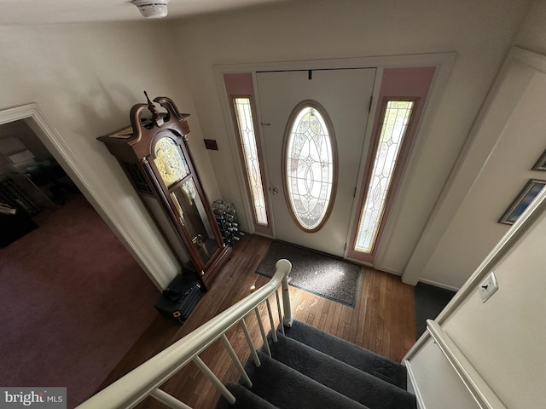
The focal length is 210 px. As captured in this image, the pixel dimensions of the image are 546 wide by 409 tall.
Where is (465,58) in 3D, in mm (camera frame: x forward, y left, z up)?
(1179, -1066, 810)

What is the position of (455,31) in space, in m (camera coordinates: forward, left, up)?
(1.14, -0.98, 0.93)

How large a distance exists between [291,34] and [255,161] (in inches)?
43.5

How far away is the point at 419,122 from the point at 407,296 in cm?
166

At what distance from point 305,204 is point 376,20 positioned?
151 cm

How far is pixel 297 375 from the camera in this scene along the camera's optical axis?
1212 millimetres

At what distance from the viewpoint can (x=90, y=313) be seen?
7.39 feet

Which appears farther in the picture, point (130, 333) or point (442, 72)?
point (130, 333)

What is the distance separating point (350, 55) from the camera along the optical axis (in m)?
1.40

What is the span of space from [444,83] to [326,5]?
2.82 feet

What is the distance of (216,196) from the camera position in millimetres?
2703

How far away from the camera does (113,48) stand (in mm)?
1438

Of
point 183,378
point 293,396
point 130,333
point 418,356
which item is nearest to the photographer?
point 293,396

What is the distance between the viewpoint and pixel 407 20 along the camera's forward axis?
1197 mm

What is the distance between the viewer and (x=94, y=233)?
127 inches

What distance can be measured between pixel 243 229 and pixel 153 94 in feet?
6.05

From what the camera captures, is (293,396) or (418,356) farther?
(418,356)

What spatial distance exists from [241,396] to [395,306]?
1678 millimetres

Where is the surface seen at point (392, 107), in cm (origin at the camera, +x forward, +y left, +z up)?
(148, -83, 67)

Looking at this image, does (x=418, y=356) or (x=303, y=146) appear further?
(x=303, y=146)

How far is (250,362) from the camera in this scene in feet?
4.17

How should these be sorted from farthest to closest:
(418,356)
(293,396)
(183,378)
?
(183,378), (418,356), (293,396)

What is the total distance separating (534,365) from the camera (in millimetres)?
647
